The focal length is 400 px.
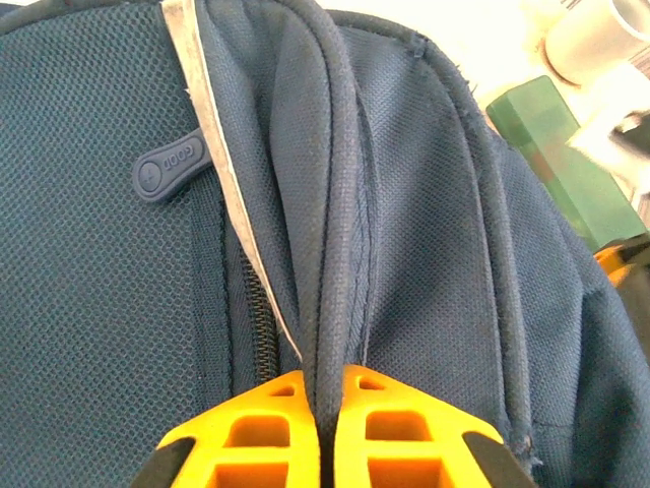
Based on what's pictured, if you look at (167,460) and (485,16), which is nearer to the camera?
(167,460)

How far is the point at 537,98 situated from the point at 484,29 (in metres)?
0.102

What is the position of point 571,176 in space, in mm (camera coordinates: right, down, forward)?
(226, -61, 357)

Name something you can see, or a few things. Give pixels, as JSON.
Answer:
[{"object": "backpack", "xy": [427, 264]}]

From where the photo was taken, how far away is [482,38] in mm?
406

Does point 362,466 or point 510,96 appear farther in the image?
point 510,96

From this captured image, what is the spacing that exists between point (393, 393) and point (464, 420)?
0.014m

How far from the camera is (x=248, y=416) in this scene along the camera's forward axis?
7.0cm

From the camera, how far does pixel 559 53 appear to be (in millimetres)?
416

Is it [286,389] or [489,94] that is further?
[489,94]

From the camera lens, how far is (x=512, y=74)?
0.406 meters

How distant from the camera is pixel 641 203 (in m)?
0.417

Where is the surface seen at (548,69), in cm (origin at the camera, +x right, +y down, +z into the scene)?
(24.7, -18.9, 42.7)

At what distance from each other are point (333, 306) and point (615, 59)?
47.8 cm

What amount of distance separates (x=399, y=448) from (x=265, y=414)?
2.5 cm

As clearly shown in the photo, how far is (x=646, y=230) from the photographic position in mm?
371

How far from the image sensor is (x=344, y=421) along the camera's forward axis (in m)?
0.068

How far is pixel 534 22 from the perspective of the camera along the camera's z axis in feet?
1.445
